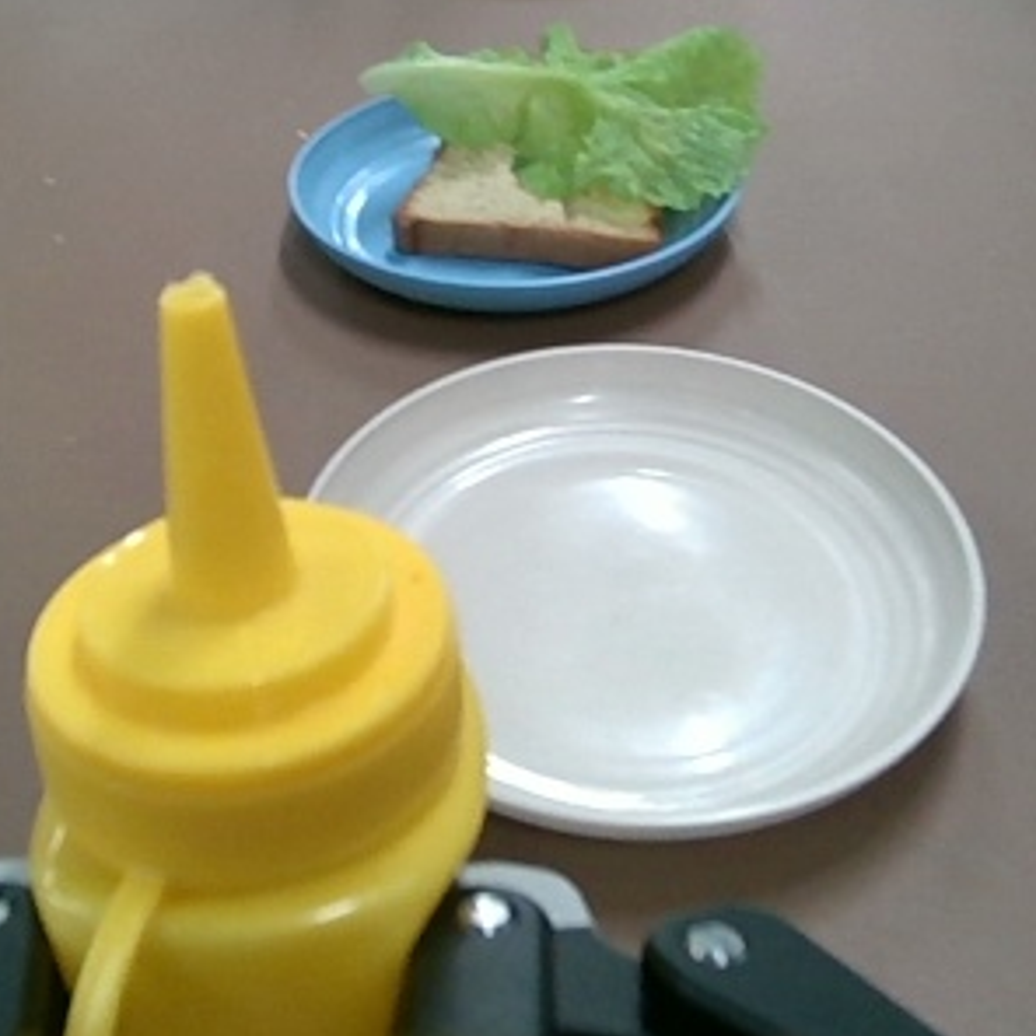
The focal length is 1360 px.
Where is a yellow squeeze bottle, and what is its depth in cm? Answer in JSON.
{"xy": [257, 722], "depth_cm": 10.2}
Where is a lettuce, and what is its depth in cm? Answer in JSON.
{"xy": [659, 127], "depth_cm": 57.3}
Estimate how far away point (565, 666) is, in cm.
38.5
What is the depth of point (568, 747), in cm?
36.0
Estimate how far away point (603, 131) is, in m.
0.567
